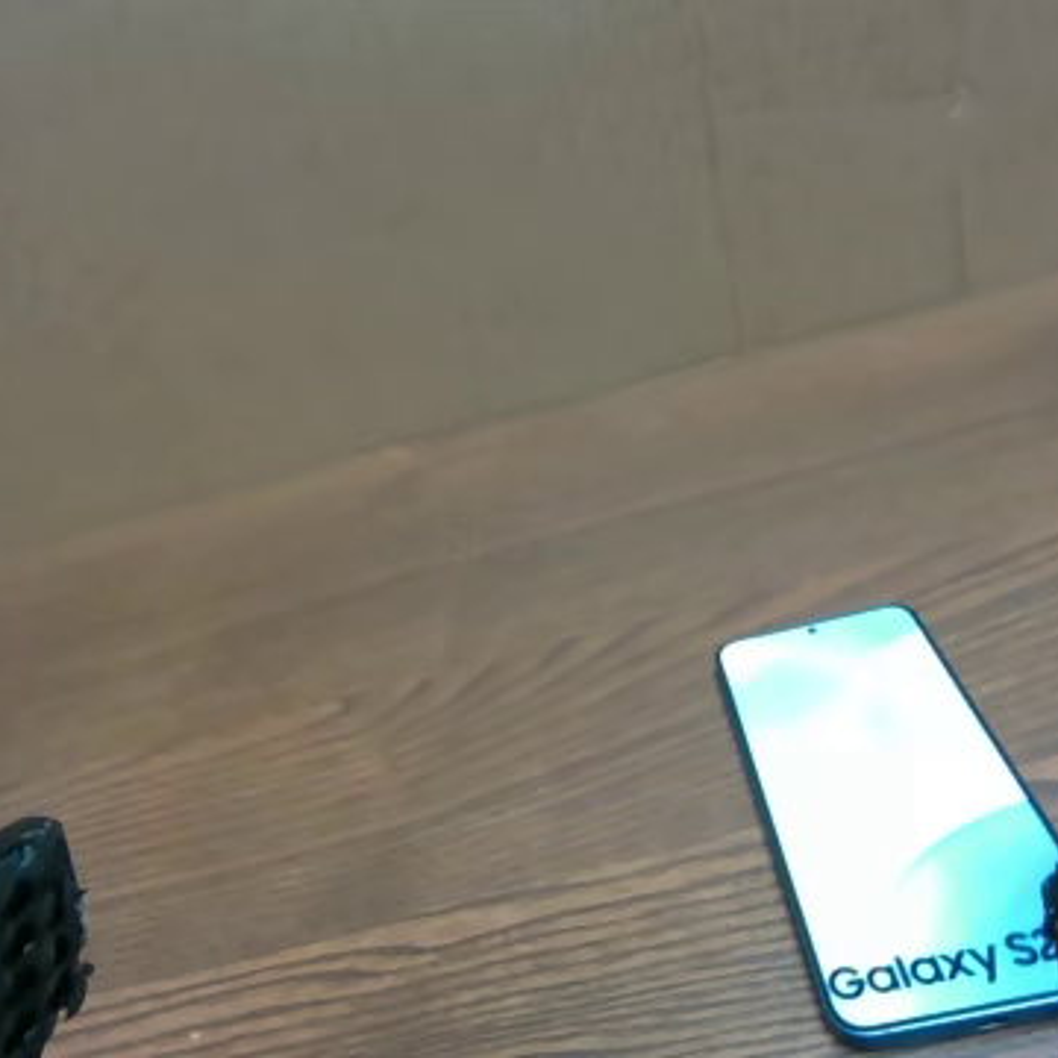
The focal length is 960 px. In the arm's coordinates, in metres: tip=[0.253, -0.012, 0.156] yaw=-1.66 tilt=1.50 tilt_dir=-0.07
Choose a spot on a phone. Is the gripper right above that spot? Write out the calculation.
Phone: at (906, 824)
Going straight down, the gripper lands: below the image
Error right in the image ~ 0.074 m
Error up in the image ~ 0.132 m
Image right, in the arm's axes = (cos(yaw), sin(yaw)) = (cos(-1.66), sin(-1.66)) = (-0.089, -0.996)
Image up, in the arm's axes = (-sin(yaw), cos(yaw)) = (0.996, -0.089)
Move = error right * image right + error up * image up = 0.074 * (-0.089, -0.996) + 0.132 * (0.996, -0.089) = (0.125, -0.085) m
Goal = tip + move = (0.253, -0.012) + (0.125, -0.085) = (0.378, -0.097) m
Length of the move = sqrt(0.125**2 + (-0.085)**2) = 0.151 m
Lined up (within 0.02 m)? 0.151 >= 0.02, so no
